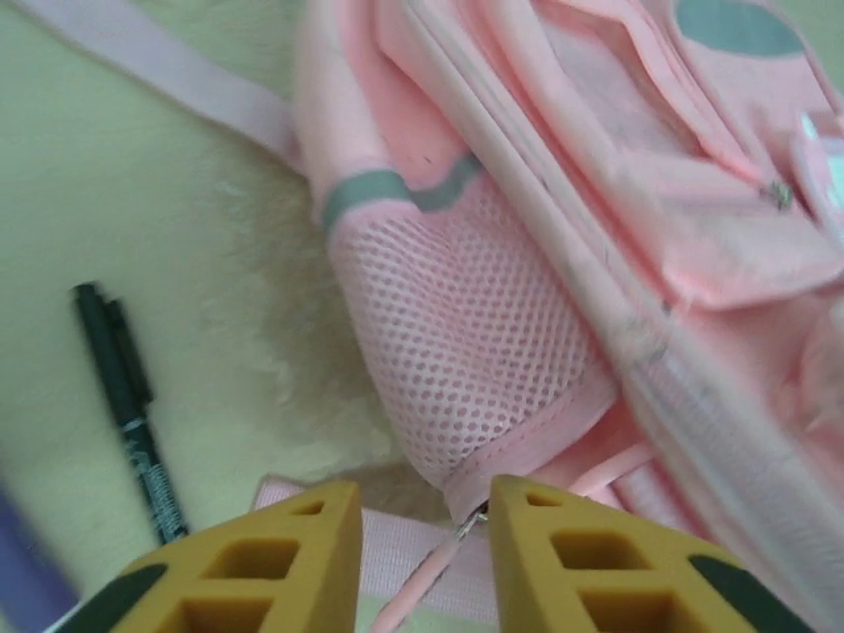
If the camera turned away from the padded pink strap at (x=112, y=29) by mistake, from which edge of the view would the padded pink strap at (x=112, y=29) leave, right or left?
Answer:
Left
Would pulling the padded pink strap at (x=112, y=29) to the right bring it closer to the centre of the photo?
Answer:
Yes
If fog creeps into the image from the bottom edge, which of the purple pen at (x=36, y=594) or the black pen at (x=124, y=383) is swallowed first?
Answer:
The purple pen
